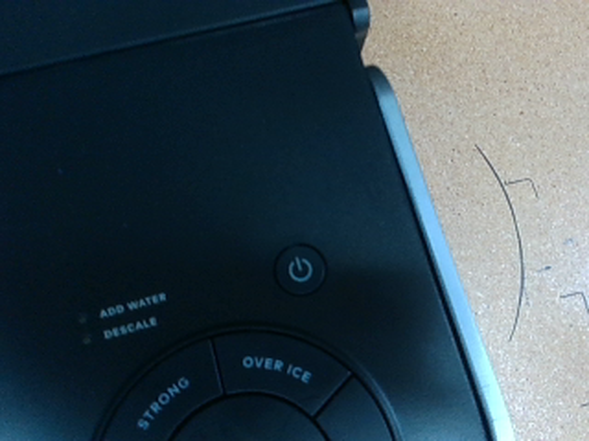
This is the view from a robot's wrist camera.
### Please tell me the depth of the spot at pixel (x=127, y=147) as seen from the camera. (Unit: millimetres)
136

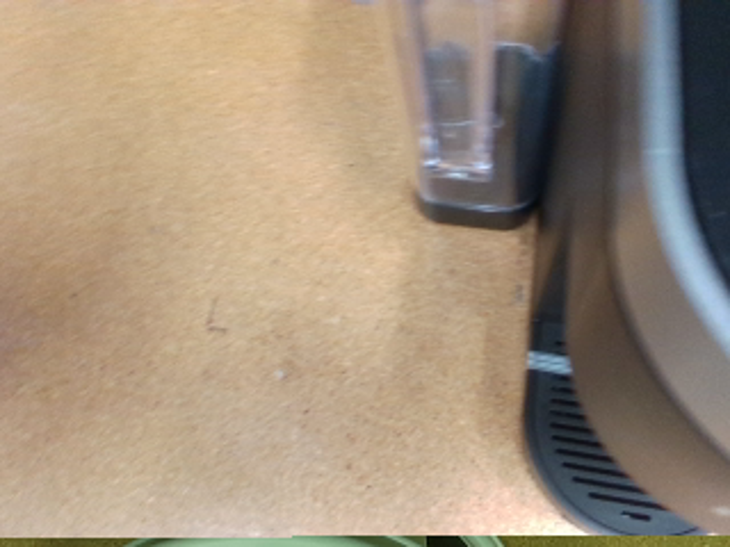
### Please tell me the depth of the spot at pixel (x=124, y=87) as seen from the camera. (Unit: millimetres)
516

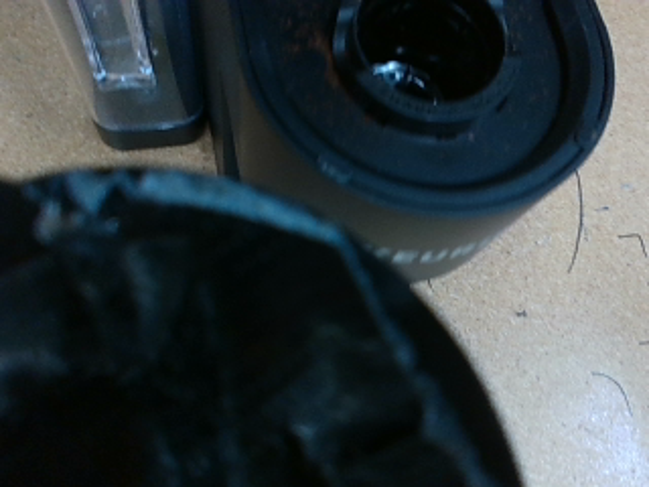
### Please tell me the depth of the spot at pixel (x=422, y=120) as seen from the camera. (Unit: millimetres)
183

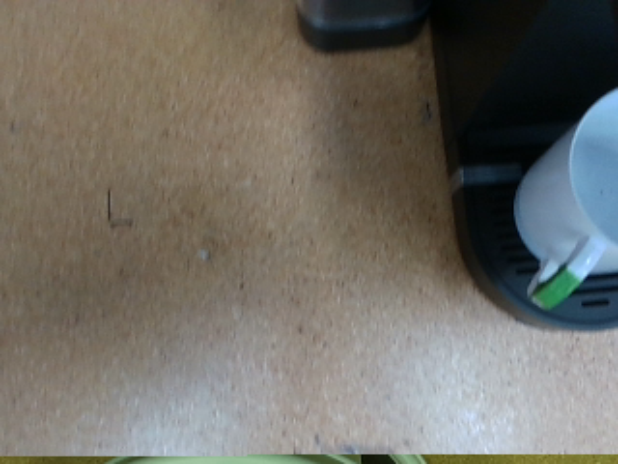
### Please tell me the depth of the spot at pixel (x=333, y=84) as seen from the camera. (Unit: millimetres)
355

